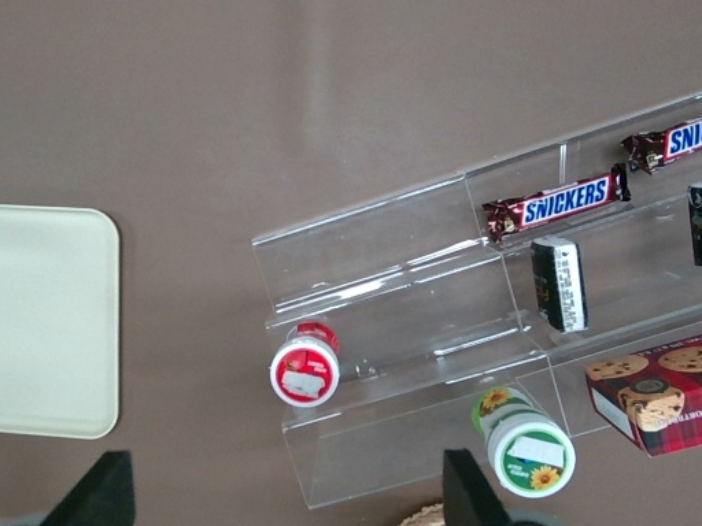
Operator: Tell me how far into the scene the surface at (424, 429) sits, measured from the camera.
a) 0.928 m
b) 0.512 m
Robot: b
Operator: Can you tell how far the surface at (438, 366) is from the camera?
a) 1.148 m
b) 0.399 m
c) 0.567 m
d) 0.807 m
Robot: c
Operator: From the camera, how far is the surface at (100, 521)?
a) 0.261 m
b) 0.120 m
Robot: b
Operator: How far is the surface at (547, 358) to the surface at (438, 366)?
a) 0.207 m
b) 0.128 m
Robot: b
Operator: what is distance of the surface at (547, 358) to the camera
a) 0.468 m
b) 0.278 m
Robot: a
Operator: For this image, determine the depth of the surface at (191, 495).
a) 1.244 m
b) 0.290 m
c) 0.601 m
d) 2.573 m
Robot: c
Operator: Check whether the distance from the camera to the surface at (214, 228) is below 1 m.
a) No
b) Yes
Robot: b
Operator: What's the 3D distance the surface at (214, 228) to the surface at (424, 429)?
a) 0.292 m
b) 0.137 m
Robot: a
